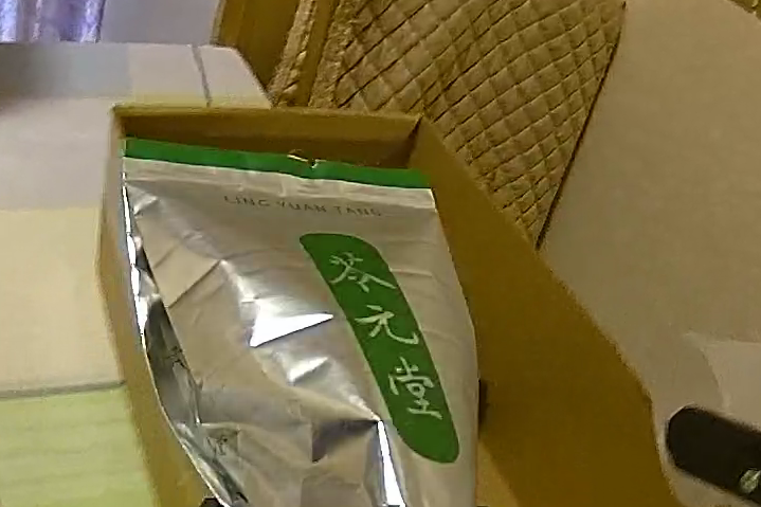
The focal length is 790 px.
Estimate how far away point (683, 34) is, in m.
0.86
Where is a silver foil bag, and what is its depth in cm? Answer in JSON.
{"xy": [304, 324], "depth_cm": 14.4}
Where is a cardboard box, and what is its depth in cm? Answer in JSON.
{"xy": [568, 444], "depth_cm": 42.5}
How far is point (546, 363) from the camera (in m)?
0.44
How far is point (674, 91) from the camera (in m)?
0.88
